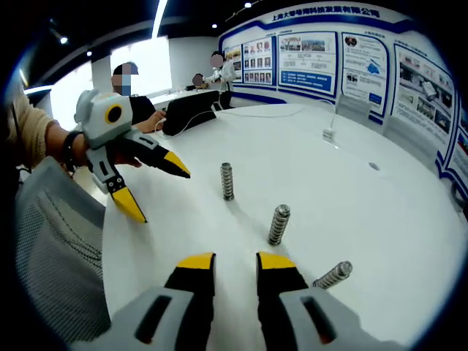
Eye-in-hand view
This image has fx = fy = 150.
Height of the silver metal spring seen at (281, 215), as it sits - 5.8 cm.
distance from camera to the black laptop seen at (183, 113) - 46.7 cm.
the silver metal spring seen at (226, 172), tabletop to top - 5.7 cm.
